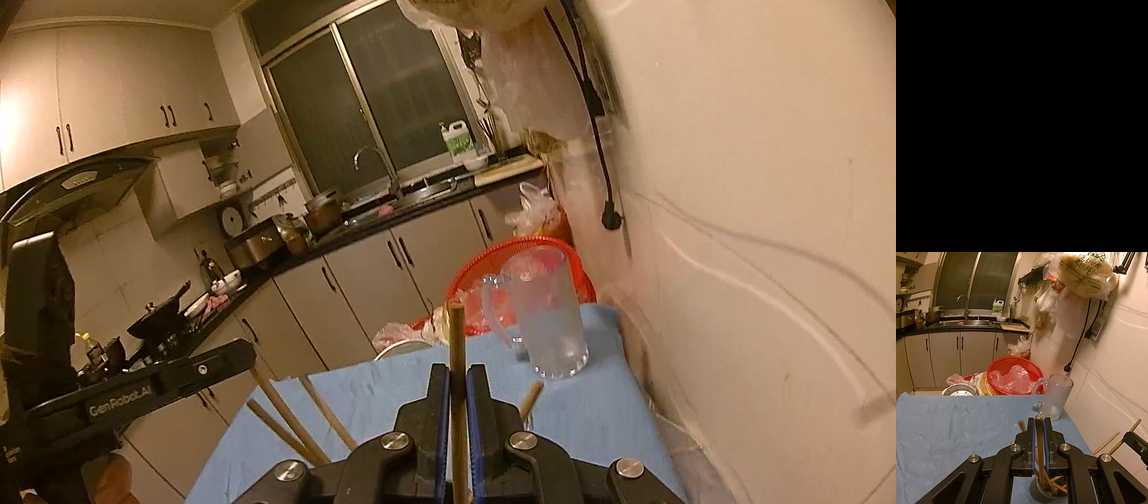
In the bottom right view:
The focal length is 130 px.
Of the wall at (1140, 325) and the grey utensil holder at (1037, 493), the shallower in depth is the grey utensil holder.
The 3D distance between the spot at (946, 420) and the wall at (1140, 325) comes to sixty-eight centimetres.
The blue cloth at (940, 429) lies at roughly thirty-two centimetres from the camera.
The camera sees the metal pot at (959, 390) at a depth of seventy-nine centimetres.
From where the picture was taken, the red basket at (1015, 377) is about seventy-two centimetres away.
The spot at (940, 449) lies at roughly twenty-seven centimetres from the camera.
